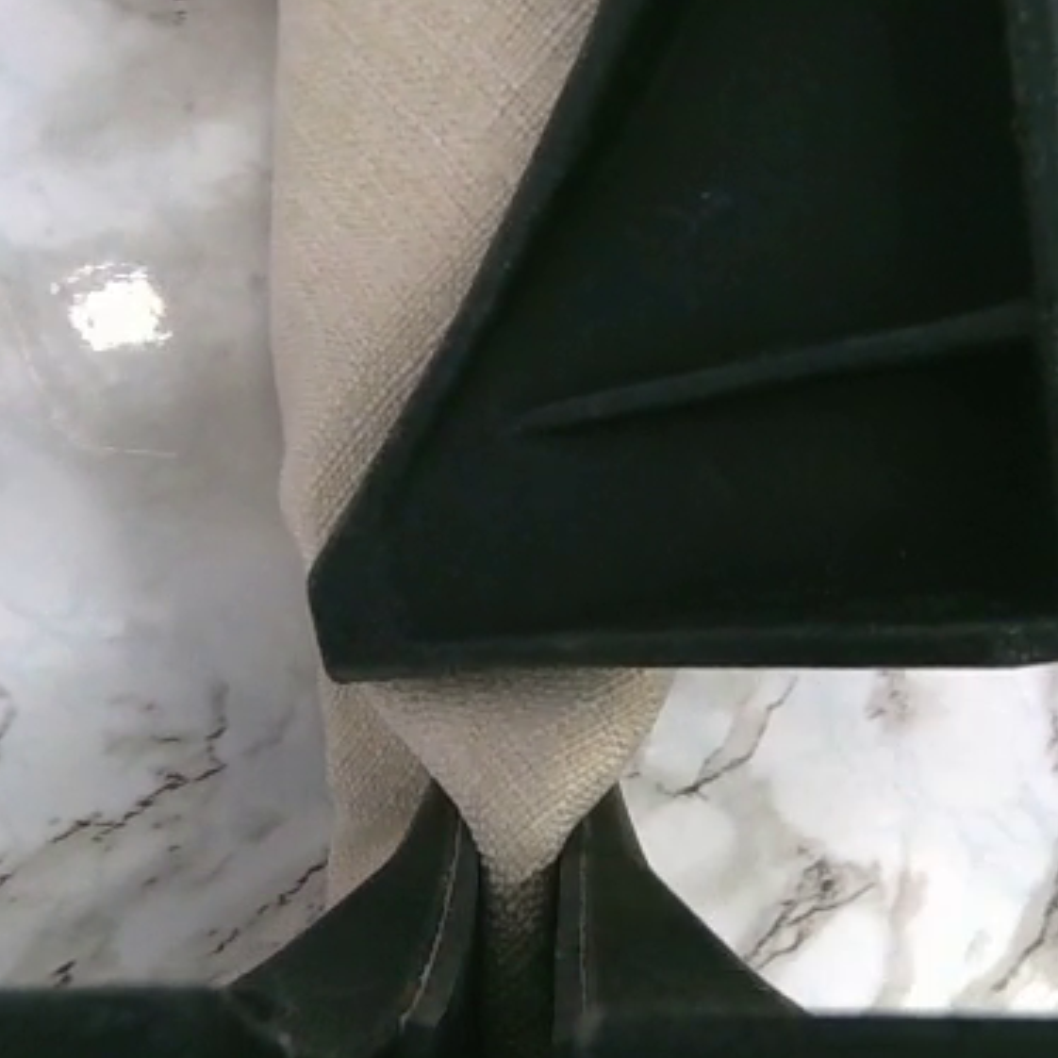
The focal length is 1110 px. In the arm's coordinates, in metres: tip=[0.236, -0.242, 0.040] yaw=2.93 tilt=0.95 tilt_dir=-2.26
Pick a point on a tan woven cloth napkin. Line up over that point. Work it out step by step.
Tan woven cloth napkin: pixel (417, 72)
Spot straight below the gripper: (451, 769)
Error right in the picture: about -0.021 m
Error up in the picture: about 0.085 m
Picture right, in the arm's axes = (cos(yaw), sin(yaw)) = (cos(2.93), sin(2.93)) = (-0.978, 0.210)
Picture up, in the arm's axes = (-sin(yaw), cos(yaw)) = (-0.210, -0.978)
Move = error right * picture right + error up * picture up = -0.021 * (-0.978, 0.210) + 0.085 * (-0.210, -0.978) = (0.003, -0.088) m
New position = tip + move = (0.236, -0.242) + (0.003, -0.088) = (0.239, -0.330) m
Length of the move = sqrt(0.003^2 + (-0.088)^2) = 0.088 m
Lined up already (within 0.02 m)? 0.088 >= 0.02, so no
